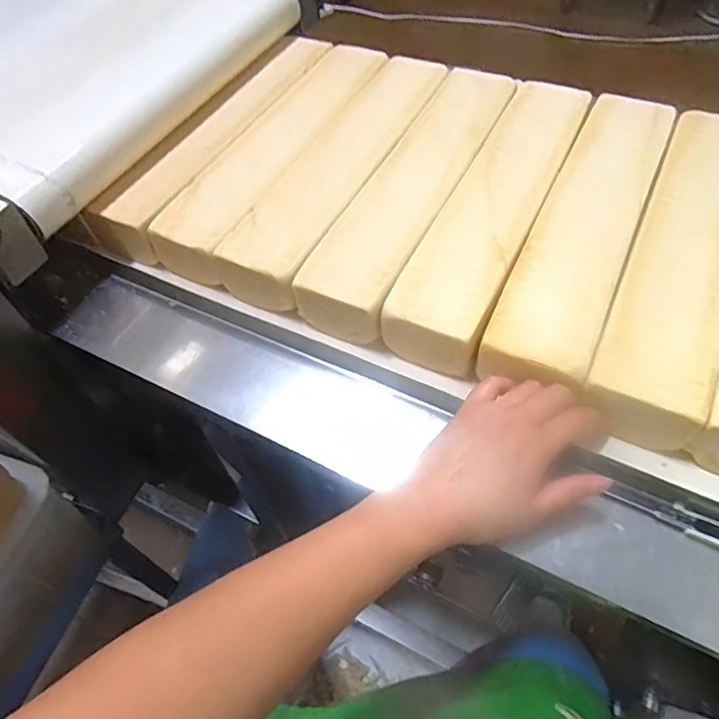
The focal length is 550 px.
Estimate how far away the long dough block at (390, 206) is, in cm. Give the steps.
Endpoints: (468, 69), (323, 331)
True span ≈ 28.9 cm
Span in pixels = sqrt((468 - 323)^2 + (331 - 69)^2) = 299 px
Depth = focal length * true span / span in pixels = 550 * 28.9 / 299 = 53.2 cm
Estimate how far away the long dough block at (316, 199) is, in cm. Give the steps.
Endpoints: (398, 57), (242, 300)
True span ≈ 29.4 cm
Span in pixels = sqrt((398 - 242)^2 + (300 - 57)^2) = 289 px
Depth = focal length * true span / span in pixels = 550 * 29.4 / 289 = 56.0 cm
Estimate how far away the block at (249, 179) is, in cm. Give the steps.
Endpoints: (340, 46), (172, 271)
True span ≈ 29.5 cm
Span in pixels = sqrt((340 - 172)^2 + (271 - 46)^2) = 281 px
Depth = focal length * true span / span in pixels = 550 * 29.5 / 281 = 57.7 cm
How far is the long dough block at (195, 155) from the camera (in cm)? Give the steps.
Endpoints: (97, 239), (329, 46)
True span ≈ 33.2 cm
Span in pixels = sqrt((329 - 97)^2 + (239 - 46)^2) = 302 px
Depth = focal length * true span / span in pixels = 550 * 33.2 / 302 = 60.5 cm
